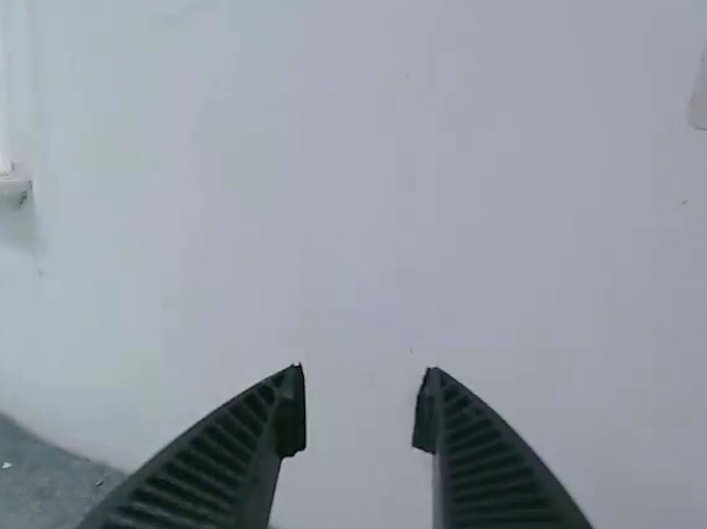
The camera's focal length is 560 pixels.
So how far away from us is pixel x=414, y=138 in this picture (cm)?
About 38.3 cm.
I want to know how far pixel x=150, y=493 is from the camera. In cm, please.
About 8.3 cm.
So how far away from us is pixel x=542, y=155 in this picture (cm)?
About 35.5 cm.
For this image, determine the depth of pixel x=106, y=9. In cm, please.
About 45.1 cm.
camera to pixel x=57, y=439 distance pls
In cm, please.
About 62.8 cm.
